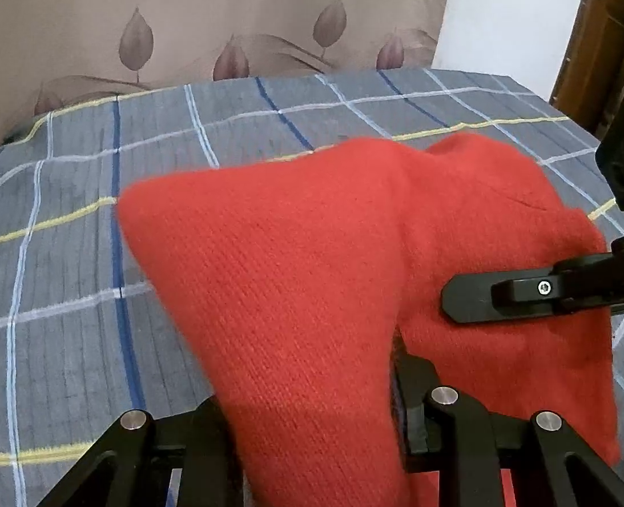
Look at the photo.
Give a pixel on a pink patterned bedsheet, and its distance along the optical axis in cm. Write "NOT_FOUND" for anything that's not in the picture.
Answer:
NOT_FOUND
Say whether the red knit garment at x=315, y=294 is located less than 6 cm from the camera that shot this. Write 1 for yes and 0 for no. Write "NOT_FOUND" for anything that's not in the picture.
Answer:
0
